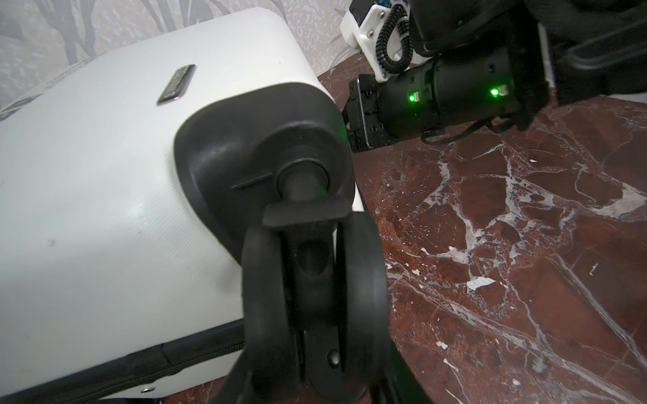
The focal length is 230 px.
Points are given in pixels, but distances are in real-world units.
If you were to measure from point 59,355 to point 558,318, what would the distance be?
1.188 feet

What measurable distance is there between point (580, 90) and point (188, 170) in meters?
0.204

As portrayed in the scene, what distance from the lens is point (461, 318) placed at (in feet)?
0.726

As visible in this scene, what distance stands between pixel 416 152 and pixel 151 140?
36.3 cm

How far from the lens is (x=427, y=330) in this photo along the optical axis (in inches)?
8.71

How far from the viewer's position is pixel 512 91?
0.489ft

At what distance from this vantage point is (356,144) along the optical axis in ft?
0.779

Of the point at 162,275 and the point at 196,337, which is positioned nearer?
the point at 162,275

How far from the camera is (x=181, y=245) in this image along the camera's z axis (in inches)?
4.08

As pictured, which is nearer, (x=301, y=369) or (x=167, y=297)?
(x=301, y=369)

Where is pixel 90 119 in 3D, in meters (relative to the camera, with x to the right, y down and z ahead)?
(-0.139, -0.046, 0.136)

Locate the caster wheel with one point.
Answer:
[315,279]

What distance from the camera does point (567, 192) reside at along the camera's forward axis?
0.280m

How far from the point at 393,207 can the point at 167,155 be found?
0.904 feet

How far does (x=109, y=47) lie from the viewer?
0.401 meters

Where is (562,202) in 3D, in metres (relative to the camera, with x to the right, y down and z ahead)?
(0.288, 0.001, 0.273)

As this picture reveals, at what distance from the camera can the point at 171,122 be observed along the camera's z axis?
11.2 centimetres

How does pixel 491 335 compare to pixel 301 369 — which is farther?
pixel 491 335
